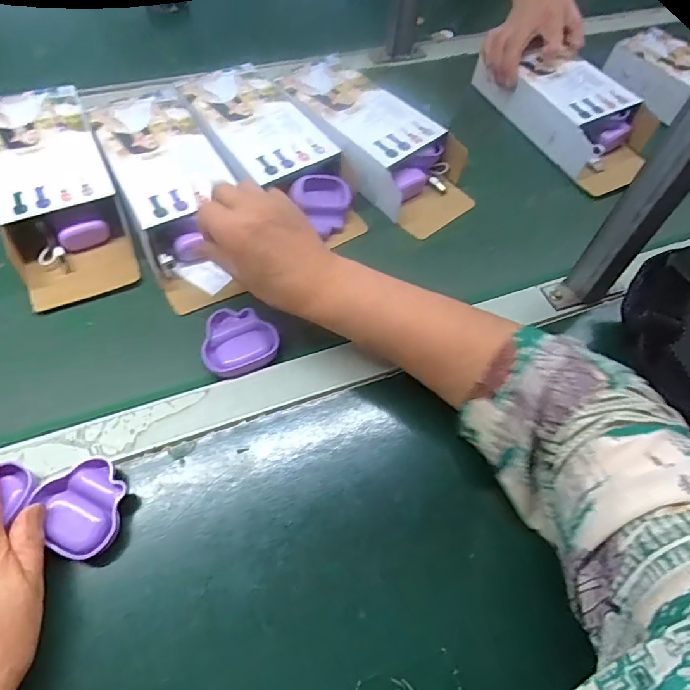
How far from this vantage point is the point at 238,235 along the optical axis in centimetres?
36.2

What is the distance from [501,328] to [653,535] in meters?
0.161

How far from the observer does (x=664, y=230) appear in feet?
2.243

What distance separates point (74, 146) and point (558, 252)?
1.603 feet

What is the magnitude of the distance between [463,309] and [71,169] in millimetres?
376

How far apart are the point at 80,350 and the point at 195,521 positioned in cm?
19.9

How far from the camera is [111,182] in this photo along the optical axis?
450mm

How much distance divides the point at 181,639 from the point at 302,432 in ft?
0.520

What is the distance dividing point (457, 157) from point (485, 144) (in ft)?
0.181

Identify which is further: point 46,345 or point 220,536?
point 46,345

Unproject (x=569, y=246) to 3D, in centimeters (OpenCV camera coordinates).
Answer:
(23.0, -10.1, 50.2)

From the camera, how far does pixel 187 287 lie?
0.454m

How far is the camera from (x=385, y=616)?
331 mm

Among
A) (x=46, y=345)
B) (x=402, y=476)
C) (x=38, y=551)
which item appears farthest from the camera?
(x=46, y=345)

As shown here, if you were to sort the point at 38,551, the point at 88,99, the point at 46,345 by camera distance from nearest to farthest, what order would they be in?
the point at 38,551 → the point at 46,345 → the point at 88,99

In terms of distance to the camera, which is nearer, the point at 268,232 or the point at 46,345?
the point at 268,232

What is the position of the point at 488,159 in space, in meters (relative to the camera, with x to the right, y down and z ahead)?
(0.160, -0.207, 0.547)

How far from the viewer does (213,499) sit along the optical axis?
362 mm

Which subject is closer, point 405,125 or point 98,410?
point 98,410

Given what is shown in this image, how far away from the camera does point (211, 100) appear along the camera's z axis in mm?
513

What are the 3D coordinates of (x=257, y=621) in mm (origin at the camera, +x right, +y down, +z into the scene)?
(-58, 184, 327)

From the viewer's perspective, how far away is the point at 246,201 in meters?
0.379

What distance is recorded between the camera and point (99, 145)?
1.540 feet
